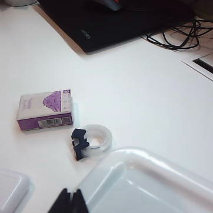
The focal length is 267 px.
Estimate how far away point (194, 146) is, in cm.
32.7
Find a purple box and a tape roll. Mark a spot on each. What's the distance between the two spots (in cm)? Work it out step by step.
Purple box: at (45, 110), depth ≈ 36.3 cm
Tape roll: at (93, 138), depth ≈ 34.0 cm
Difference in the image plane ≈ 7.4 cm
Depth difference = 36.3 − 34.0 = 2.3 cm
Total distance = √(difference in the image plane² + depth difference²) = √(7.4² + 2.3²) = 7.7 cm
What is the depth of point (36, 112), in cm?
36.1
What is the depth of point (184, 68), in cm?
45.5
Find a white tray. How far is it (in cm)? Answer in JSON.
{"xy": [170, 203], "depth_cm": 26.7}
